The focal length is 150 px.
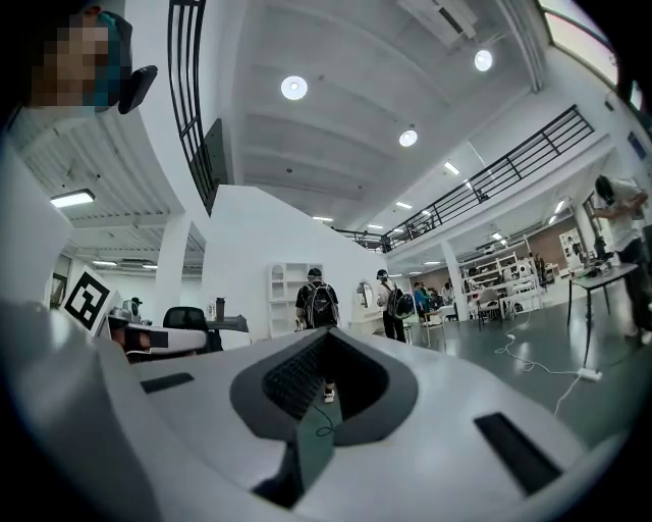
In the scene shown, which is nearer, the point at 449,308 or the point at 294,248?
the point at 294,248

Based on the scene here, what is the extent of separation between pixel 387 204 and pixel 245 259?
5.91m

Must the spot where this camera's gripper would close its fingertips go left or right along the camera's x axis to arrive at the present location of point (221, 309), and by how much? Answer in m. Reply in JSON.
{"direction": "left", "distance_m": 1.037}

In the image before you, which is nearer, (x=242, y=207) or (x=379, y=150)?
(x=242, y=207)

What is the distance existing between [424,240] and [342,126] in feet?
14.59

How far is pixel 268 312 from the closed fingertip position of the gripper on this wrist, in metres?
2.47

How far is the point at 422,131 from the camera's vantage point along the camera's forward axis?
3895 mm

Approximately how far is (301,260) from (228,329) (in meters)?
1.87

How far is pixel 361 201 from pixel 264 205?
5.78 m

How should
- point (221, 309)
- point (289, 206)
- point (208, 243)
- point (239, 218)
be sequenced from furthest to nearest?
point (289, 206) → point (239, 218) → point (208, 243) → point (221, 309)

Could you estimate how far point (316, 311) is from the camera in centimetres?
153.6

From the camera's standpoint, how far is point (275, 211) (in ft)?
9.88

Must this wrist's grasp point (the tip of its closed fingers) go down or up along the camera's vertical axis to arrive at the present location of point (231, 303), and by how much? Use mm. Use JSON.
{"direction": "down", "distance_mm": 690}

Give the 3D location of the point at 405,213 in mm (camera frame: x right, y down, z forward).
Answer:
(4401, -2477, 8095)

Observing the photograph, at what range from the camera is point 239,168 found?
4481 mm

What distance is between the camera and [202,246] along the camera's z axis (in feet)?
8.00

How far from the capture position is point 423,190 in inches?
244.64

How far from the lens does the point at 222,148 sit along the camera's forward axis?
3.80 metres

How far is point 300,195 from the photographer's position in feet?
22.53

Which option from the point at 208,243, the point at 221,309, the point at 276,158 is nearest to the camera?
the point at 221,309

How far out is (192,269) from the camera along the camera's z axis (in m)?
3.83

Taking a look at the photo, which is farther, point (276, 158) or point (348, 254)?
point (276, 158)

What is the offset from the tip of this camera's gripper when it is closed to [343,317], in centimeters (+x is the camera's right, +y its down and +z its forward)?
(29.6, 113.1, 276.5)

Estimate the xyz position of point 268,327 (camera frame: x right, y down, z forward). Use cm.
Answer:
(-96.3, 112.9, 222.7)

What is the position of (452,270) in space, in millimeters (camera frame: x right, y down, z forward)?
(3450, 386, 3603)

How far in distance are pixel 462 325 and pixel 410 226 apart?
3813 mm

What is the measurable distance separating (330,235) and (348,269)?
86.1cm
